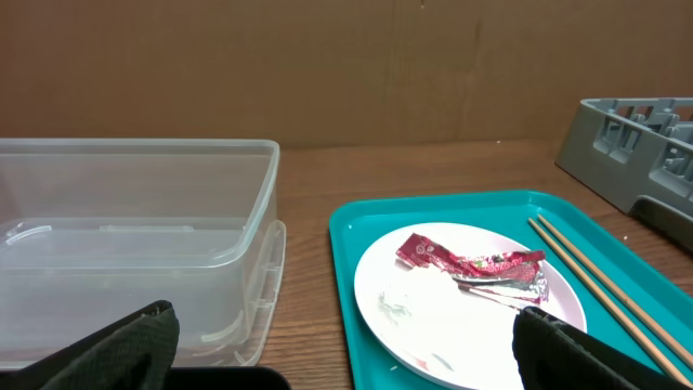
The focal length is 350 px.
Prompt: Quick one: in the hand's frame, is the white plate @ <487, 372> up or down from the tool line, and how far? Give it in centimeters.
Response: 15.2 cm down

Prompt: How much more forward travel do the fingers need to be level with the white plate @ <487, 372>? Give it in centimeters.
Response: 9.9 cm

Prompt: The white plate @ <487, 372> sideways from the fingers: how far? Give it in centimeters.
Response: 10.1 cm to the right

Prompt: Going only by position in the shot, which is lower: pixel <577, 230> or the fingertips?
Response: the fingertips

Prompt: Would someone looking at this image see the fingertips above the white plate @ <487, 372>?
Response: yes

